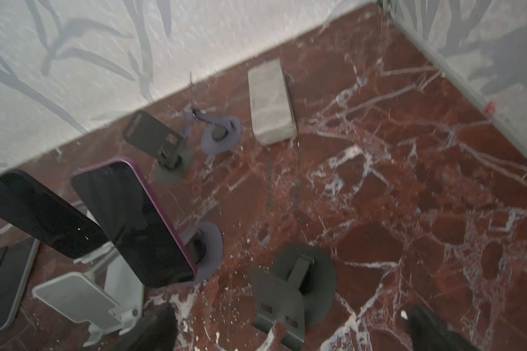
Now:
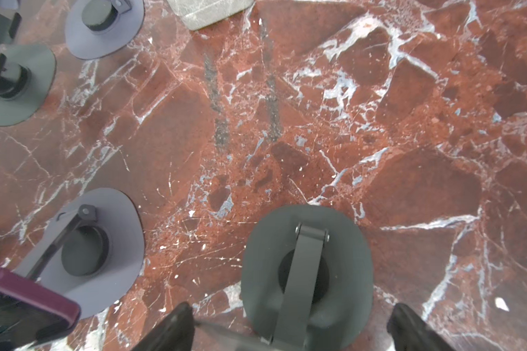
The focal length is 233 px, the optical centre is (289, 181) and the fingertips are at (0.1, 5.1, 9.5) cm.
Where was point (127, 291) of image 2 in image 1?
[211, 276]
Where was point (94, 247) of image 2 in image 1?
[197, 252]
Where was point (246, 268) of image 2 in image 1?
[271, 273]
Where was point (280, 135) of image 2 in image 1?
[299, 205]
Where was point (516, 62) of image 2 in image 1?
[434, 180]
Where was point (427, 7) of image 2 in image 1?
[388, 145]
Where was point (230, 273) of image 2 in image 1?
[262, 275]
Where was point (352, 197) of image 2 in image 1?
[331, 244]
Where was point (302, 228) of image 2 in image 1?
[301, 254]
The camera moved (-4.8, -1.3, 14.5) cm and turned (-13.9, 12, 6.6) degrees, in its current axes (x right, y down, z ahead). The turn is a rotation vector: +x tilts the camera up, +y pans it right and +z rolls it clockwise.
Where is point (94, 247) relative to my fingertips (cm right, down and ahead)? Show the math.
Same point in image 1: (197, 252)
Lens distortion: small
With the camera's turn undone = (197, 252) rotated by (13.9, -12, -6.6) degrees = (148, 211)
Parallax in x = 148 - 94 = 54 px
Pixels from centre = 148 - 289 = -141 px
Depth = (focal length * move right - pixels from centre * move ahead) / parallax = (233 * (-4.8) - (-141) * 14.5) / 54 = (-1118.4 - (-2044.5)) / 54 = 926.1 / 54 = 17.2 cm
Right of the camera ~ -14.5 cm
Down from the camera ~ 4.6 cm
From the fingertips = (right, down, depth) - fingertips = (-14.5, 4.6, 17.2) - (0.1, 5.1, 9.5) = (-14.6, -0.5, 7.7) cm
Between the fingers? no
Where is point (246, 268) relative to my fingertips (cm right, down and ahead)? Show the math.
Same point in image 1: (271, 273)
Lens distortion: small, but non-square pixels can throw off triangulation
Estimated depth ~ 15.4 cm
Right of the camera ~ -2.9 cm
Down from the camera ~ 5.4 cm
From the fingertips = (right, down, depth) - fingertips = (-2.9, 5.4, 15.4) - (0.1, 5.1, 9.5) = (-3.0, 0.3, 5.9) cm
Between the fingers? no
